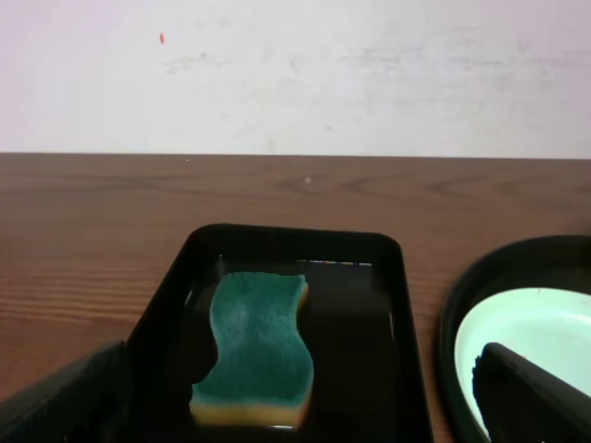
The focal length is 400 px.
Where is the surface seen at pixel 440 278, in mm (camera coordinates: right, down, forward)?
(135, 53, 369)

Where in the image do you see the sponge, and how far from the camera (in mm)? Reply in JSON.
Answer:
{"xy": [256, 347], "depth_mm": 266}

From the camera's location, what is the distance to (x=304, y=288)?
0.322 m

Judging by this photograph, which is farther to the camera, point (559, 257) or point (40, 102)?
point (40, 102)

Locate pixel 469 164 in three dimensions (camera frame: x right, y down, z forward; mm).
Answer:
(257, -84, 581)

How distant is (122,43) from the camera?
0.532m

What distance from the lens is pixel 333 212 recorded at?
46.9 centimetres

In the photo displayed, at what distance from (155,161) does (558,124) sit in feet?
1.951

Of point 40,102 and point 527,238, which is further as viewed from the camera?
point 40,102

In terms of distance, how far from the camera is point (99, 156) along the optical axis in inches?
24.29

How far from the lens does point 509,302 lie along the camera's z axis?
1.024 ft

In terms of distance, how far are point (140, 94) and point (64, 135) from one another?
0.480 feet

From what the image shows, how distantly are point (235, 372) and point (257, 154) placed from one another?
414 mm

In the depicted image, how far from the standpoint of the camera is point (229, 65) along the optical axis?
54.3cm

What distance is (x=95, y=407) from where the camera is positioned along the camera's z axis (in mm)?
82

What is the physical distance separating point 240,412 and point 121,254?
23.7 centimetres

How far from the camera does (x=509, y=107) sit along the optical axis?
0.560 meters

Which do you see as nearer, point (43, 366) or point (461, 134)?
point (43, 366)
